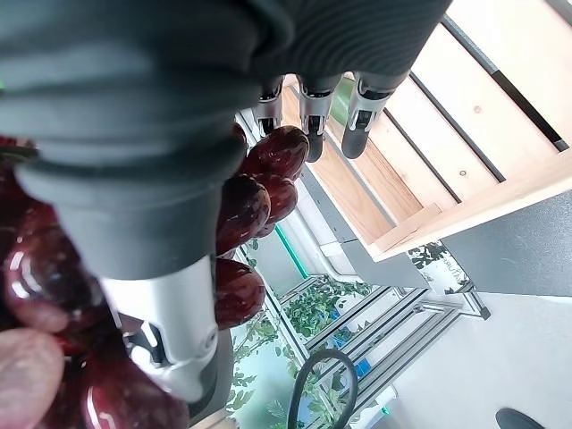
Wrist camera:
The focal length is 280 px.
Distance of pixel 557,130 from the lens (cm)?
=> ~26.5cm
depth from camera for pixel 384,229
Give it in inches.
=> ~17.5in
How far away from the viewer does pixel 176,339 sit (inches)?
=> ~2.9in
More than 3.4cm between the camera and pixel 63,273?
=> yes
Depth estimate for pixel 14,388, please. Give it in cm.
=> ~6.7cm
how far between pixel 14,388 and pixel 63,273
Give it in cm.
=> ~2.8cm
